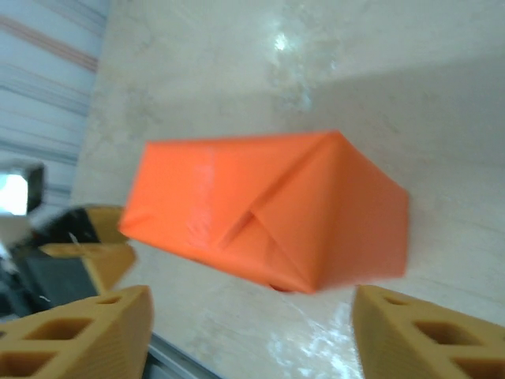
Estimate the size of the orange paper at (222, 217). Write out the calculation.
Physical size ≈ 21.2 cm
Edge pixels: (120, 223), (407, 207)
Size in the image = √((407 − 120)² + (223 − 207)²) = 287 px
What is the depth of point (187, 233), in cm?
17.3
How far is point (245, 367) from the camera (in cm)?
31.9
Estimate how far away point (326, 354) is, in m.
0.270
